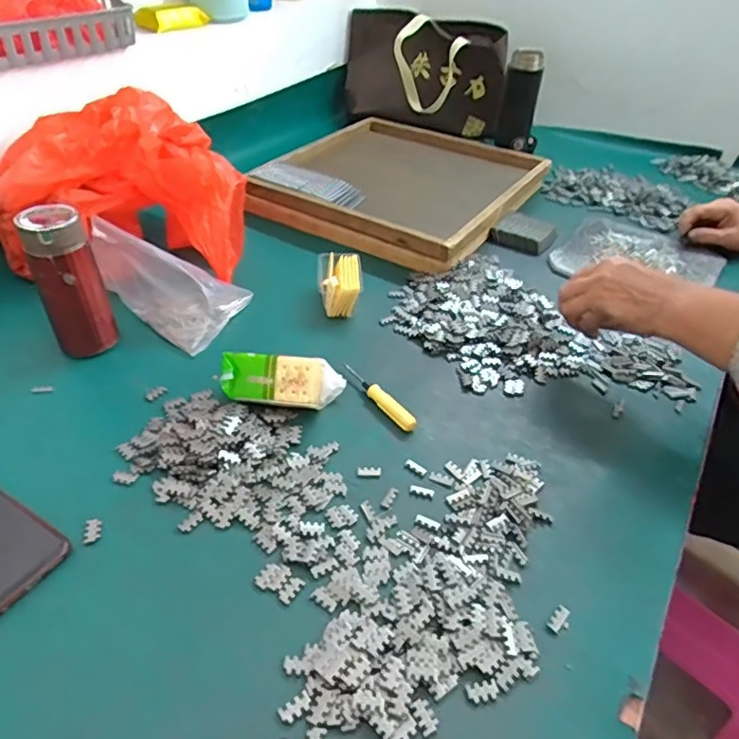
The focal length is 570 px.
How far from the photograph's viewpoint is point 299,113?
1235 mm

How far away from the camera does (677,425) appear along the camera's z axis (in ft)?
1.94

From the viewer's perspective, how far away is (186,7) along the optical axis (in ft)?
3.10

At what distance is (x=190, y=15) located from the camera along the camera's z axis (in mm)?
943

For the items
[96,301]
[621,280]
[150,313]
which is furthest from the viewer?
[150,313]

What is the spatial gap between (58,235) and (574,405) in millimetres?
561

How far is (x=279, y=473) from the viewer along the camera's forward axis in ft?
1.73

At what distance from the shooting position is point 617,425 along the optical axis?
59.8 cm

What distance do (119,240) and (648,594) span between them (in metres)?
0.65

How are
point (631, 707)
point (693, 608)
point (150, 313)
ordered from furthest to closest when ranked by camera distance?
point (693, 608), point (150, 313), point (631, 707)

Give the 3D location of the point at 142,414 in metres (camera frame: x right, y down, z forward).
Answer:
(-0.234, 0.046, 0.584)

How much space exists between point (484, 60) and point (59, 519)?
3.560 ft

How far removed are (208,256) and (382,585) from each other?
474 millimetres

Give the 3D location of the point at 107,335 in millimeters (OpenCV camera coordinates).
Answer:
(-304, -39, 658)

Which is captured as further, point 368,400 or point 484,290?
point 484,290

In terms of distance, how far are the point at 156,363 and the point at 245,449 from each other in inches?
7.53

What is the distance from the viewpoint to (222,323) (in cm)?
70.7

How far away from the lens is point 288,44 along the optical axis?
3.644ft

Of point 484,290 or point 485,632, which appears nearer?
point 485,632

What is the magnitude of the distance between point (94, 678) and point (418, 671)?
22.6 centimetres

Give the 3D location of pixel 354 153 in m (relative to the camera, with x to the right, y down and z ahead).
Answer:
(-0.025, -0.374, 0.984)

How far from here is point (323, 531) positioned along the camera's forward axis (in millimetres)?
485

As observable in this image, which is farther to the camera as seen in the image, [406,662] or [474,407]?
[474,407]
